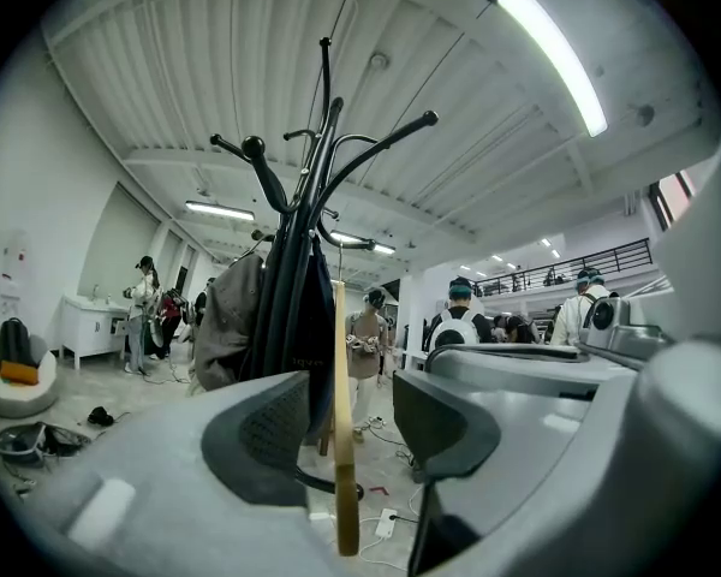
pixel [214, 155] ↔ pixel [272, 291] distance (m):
2.62
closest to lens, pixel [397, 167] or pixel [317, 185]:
pixel [317, 185]
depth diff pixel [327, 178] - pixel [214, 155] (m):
-1.23
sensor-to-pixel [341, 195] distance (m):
2.13
